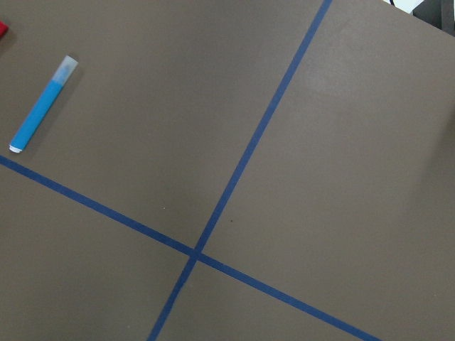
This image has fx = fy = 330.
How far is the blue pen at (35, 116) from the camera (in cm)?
39.5
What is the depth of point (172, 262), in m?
0.400
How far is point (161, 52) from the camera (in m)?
0.406
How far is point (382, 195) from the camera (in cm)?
41.3
